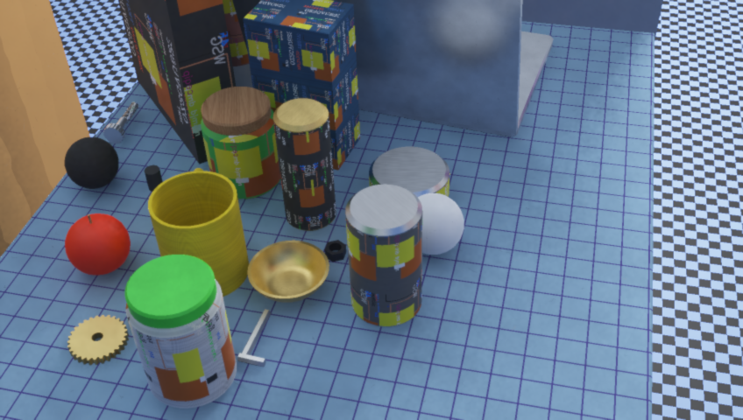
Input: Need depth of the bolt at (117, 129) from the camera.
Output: around 1028 mm
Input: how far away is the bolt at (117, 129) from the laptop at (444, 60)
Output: around 384 mm
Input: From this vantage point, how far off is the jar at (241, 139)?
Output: around 902 mm
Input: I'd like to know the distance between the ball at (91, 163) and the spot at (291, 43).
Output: around 250 mm
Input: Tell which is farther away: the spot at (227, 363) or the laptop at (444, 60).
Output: the laptop at (444, 60)
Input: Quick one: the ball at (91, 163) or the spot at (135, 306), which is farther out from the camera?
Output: the ball at (91, 163)
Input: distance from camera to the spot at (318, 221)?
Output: around 907 mm
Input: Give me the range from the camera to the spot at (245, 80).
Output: around 1102 mm
